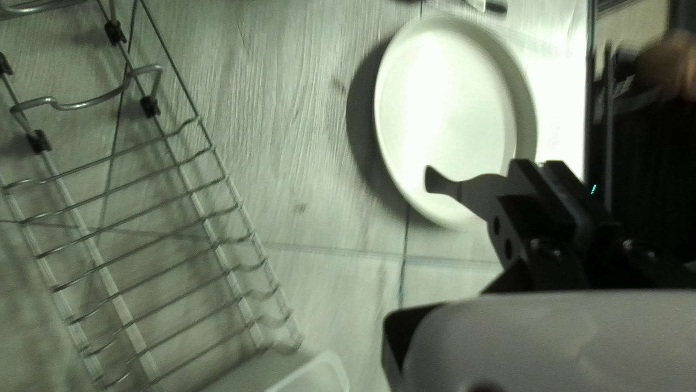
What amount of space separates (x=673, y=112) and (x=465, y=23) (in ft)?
2.45

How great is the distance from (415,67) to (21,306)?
1.484 ft

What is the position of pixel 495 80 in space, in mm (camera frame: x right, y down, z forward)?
(196, -153, 604)

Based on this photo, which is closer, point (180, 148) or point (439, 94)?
point (180, 148)

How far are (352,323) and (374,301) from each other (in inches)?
1.38

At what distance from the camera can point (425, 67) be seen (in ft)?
1.81

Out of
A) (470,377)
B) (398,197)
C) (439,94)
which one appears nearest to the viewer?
(470,377)

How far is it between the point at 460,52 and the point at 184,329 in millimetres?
451

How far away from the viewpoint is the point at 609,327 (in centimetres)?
7.4

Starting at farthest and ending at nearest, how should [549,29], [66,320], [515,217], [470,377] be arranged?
[549,29] > [66,320] > [515,217] > [470,377]

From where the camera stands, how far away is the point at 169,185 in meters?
0.41

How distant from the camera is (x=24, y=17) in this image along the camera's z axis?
1.231ft

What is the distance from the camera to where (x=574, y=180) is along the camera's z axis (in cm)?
13.6

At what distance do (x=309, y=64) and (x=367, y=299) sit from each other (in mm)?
262

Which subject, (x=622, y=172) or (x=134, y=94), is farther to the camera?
(x=622, y=172)

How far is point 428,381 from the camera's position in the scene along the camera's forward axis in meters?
0.07

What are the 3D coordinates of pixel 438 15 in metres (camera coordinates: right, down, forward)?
(0.108, -0.215, 0.542)

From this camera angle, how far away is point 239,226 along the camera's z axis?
0.44 metres

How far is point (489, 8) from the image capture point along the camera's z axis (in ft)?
2.00

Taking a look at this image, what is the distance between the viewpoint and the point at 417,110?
54.5 cm

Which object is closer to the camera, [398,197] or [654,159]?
[398,197]

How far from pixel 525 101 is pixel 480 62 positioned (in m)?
0.08

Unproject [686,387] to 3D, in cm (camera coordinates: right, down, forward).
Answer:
(4.9, 2.7, 6.5)
